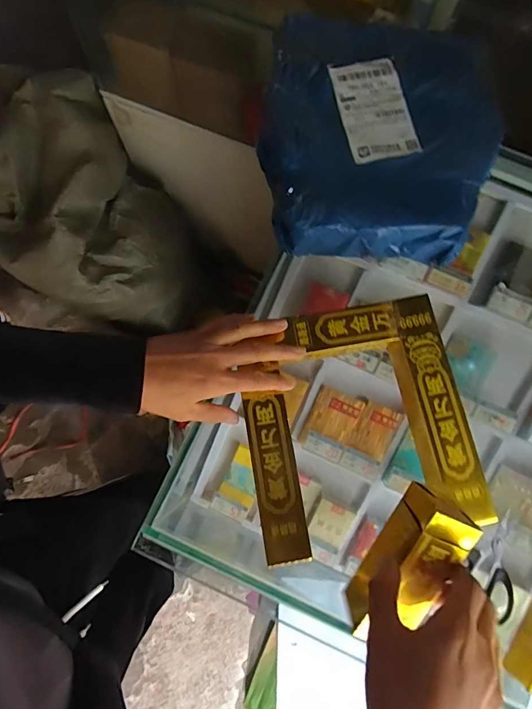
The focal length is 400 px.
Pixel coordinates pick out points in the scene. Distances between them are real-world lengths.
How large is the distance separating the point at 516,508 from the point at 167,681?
109.1cm

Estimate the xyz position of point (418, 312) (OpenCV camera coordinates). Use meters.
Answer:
(0.159, -0.044, 0.415)

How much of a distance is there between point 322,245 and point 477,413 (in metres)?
0.309

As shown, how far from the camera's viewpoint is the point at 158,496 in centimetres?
41.9

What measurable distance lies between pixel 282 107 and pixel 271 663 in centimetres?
74.9

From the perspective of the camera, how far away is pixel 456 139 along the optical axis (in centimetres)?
41.7

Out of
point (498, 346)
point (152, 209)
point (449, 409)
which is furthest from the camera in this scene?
point (152, 209)

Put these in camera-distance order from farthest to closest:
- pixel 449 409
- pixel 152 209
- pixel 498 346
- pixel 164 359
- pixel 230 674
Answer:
pixel 230 674 > pixel 152 209 > pixel 498 346 > pixel 449 409 > pixel 164 359

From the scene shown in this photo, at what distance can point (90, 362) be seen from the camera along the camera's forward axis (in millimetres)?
329

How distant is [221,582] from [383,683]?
3.532 feet

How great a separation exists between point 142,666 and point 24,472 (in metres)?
0.653

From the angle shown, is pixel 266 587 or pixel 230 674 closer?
pixel 266 587

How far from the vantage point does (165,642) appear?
1.130 metres

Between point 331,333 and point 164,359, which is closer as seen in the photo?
point 164,359

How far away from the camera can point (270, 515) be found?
37.5cm

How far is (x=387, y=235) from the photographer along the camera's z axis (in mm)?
419

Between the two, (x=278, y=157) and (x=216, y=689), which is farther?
(x=216, y=689)

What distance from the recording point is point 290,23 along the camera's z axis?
442 mm

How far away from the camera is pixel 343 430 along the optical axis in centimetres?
57.1

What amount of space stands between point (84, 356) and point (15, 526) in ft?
0.893

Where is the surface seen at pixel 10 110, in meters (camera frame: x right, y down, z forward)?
(-0.547, -0.522, 0.849)

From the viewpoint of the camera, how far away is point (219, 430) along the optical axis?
23.92 inches

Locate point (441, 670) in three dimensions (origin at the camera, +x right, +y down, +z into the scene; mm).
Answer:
(105, 188, 237)
